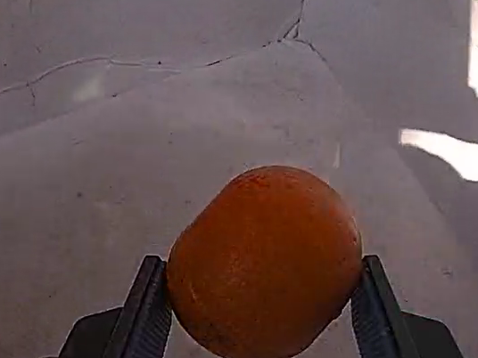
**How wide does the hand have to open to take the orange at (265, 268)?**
4.3 centimeters

